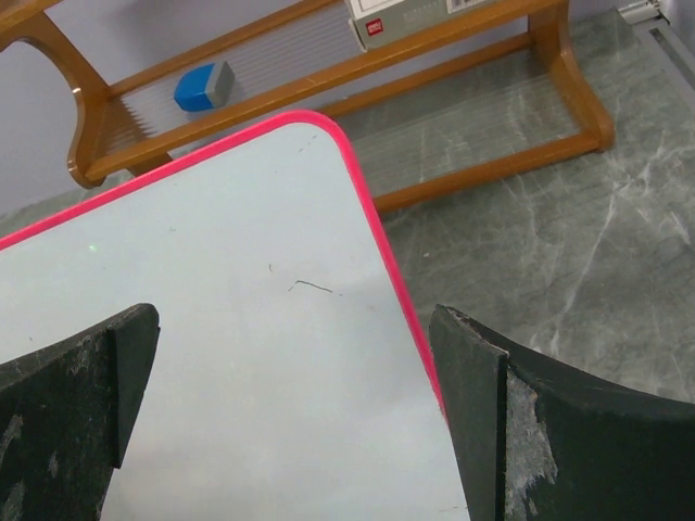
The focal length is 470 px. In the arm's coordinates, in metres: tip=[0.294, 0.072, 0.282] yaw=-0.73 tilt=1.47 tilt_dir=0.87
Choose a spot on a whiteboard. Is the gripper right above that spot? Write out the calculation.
Whiteboard: at (291, 426)
Where the gripper would land: (399, 435)
Gap right in the picture: about -0.061 m
Gap up in the picture: about 0.006 m
Picture right, in the arm's axes = (cos(yaw), sin(yaw)) = (cos(-0.73), sin(-0.73)) = (0.745, -0.667)
Picture up, in the arm's axes = (-sin(yaw), cos(yaw)) = (0.667, 0.745)
Move = gap right * picture right + gap up * picture up = -0.061 * (0.745, -0.667) + 0.006 * (0.667, 0.745) = (-0.041, 0.045) m
Target = tip + move = (0.294, 0.072) + (-0.041, 0.045) = (0.253, 0.117) m
Length of the move = sqrt((-0.041)^2 + 0.045^2) = 0.061 m
Lined up (within 0.02 m)? 0.061 >= 0.02, so no
